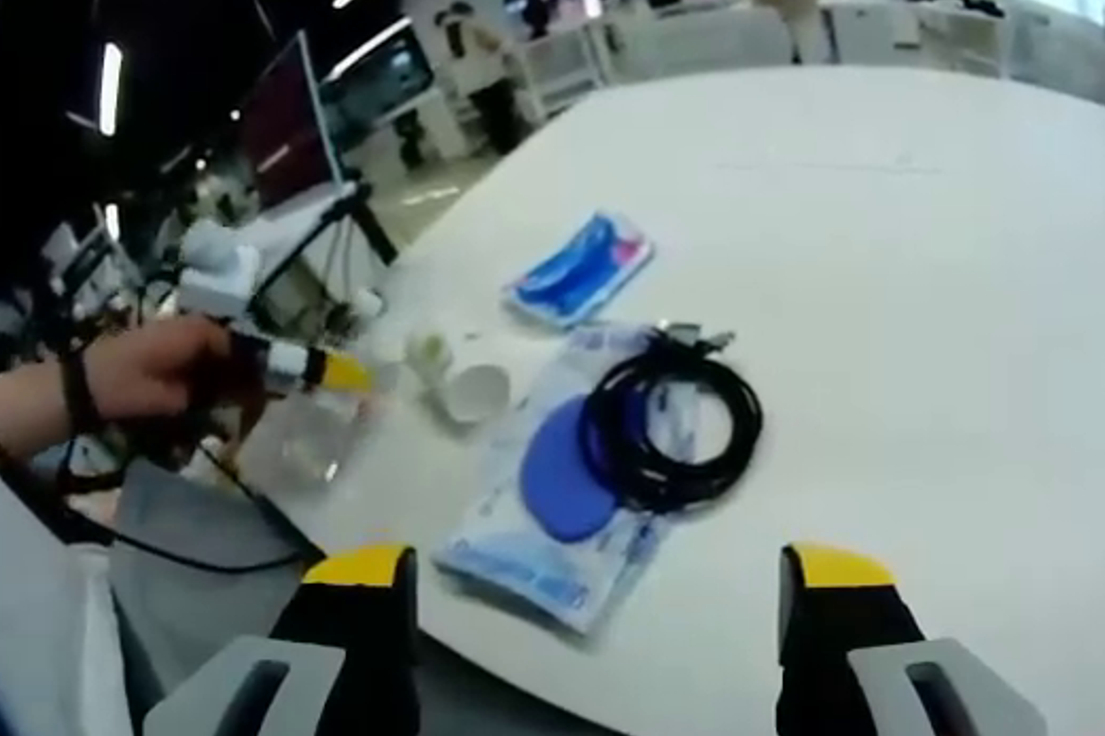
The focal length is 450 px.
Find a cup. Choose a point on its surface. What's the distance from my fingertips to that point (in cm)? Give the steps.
Where the fingertips would meet: pixel (621, 535), depth ≈ 12.8 cm
Cup: pixel (461, 380), depth ≈ 31.3 cm
Ahead = object depth − fingertip depth = 31.3 − 12.8 = 18.5 cm
Right of the fingertips ≈ -9.9 cm
Down from the fingertips ≈ -3.5 cm
Total distance = √(ahead² + right² + down²) = √(18.5² + (-9.9)² + (-3.5)²) = 21.3 cm
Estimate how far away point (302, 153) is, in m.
0.505
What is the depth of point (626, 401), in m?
0.284
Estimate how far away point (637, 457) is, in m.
0.251
